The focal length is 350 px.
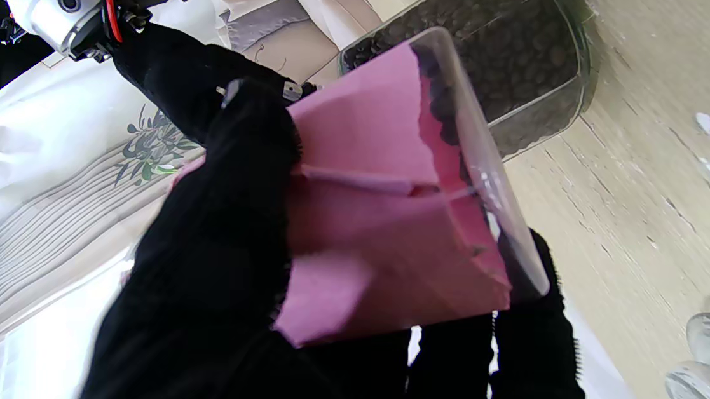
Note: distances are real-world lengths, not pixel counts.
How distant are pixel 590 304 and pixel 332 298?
440mm

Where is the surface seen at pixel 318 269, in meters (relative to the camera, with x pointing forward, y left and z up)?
(0.088, 0.009, -0.018)

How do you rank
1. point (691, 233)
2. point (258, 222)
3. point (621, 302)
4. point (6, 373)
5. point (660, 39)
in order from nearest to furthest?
point (258, 222), point (660, 39), point (691, 233), point (621, 302), point (6, 373)

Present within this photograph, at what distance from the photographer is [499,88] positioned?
0.182 m

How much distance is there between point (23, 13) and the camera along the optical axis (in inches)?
8.41

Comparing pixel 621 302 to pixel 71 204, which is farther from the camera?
pixel 71 204

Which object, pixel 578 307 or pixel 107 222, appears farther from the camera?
pixel 107 222

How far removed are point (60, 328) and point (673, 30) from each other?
920 millimetres

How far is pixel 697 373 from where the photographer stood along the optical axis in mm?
169

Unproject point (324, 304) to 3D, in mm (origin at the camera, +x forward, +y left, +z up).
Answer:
(91, 8, -27)

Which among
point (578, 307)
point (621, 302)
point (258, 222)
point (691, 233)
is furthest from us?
point (578, 307)

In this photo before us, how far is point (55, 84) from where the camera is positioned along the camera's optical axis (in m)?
0.987

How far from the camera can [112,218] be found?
697 mm

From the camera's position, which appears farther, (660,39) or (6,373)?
(6,373)

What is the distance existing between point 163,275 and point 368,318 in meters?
0.054

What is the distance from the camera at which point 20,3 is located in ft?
0.691

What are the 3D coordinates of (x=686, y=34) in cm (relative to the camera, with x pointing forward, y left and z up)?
(13.0, -12.8, 6.3)

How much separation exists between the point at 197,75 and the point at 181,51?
0.073ft

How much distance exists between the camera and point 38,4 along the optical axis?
0.210 meters

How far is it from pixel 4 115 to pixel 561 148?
56.89 inches

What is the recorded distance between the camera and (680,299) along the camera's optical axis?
0.739ft

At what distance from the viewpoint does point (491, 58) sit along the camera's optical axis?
7.05 inches

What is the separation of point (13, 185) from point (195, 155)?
0.601 m
